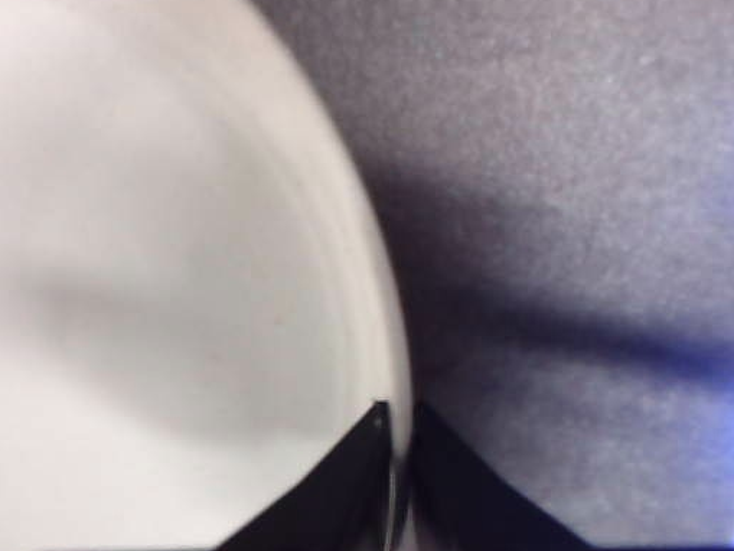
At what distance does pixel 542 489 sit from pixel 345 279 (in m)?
0.067

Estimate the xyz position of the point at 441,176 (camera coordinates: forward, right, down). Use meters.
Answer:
(0.141, 0.016, -0.021)

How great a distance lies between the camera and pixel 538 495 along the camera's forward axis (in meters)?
0.149

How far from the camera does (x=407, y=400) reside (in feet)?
0.475

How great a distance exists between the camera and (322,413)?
148 millimetres

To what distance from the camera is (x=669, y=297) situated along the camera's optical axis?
13.2 centimetres

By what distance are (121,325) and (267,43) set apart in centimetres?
7.4

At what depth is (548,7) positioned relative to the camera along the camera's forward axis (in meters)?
0.129

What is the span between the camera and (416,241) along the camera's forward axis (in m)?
0.145

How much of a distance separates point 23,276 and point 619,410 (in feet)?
0.472

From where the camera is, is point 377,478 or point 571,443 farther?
point 571,443

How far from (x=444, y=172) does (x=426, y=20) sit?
31 mm

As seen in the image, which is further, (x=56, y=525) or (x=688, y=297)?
(x=56, y=525)

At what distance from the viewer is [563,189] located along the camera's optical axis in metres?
0.134

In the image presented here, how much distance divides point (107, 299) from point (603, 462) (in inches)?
4.77

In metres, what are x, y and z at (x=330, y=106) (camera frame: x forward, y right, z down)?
(0.144, -0.008, -0.037)

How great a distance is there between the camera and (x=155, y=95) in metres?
0.146

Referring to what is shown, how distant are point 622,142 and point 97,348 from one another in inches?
5.09

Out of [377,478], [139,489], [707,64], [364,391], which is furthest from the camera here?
[139,489]

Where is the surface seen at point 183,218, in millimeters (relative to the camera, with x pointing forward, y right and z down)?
(149, -41, -13)

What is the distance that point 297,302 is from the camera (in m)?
0.145

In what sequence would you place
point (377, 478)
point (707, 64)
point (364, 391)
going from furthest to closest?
point (364, 391), point (707, 64), point (377, 478)
